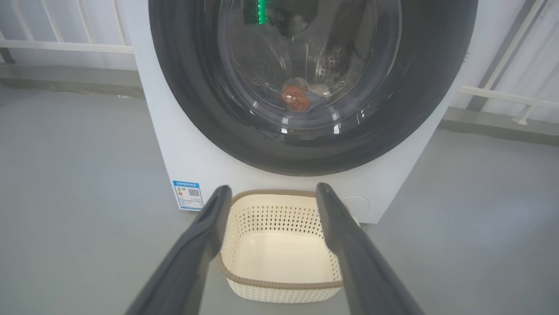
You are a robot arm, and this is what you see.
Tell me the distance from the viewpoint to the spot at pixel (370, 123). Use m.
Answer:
0.387 metres
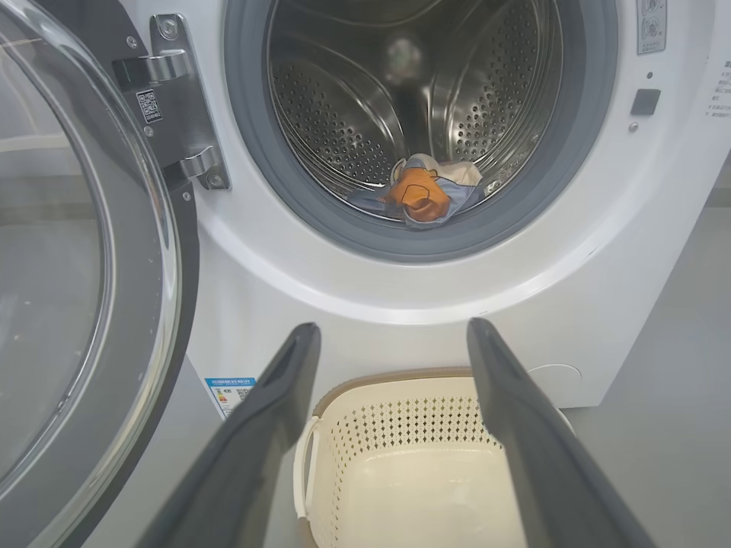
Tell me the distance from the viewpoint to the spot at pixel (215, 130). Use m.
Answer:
0.328 metres
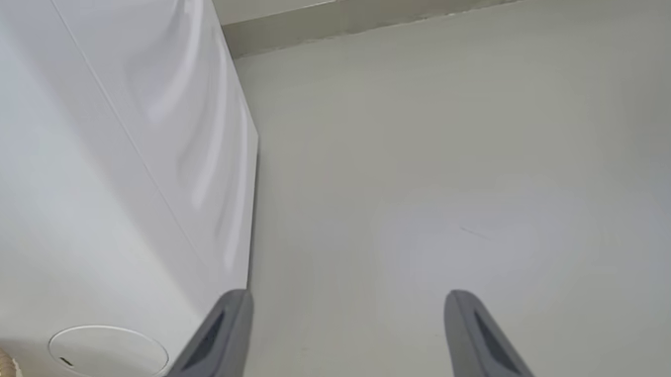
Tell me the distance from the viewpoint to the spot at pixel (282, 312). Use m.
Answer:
0.489 metres
